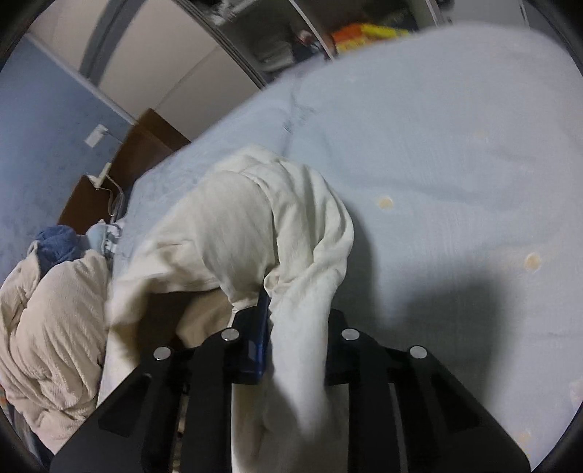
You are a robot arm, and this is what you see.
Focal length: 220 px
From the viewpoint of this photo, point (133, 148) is 68 centimetres away.
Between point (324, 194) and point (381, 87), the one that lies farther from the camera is point (381, 87).
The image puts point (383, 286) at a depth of 14 centimetres.
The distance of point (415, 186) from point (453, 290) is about 8 centimetres.
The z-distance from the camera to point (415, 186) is 15 centimetres.
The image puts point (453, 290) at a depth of 11 centimetres.
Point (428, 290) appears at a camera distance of 12 centimetres.
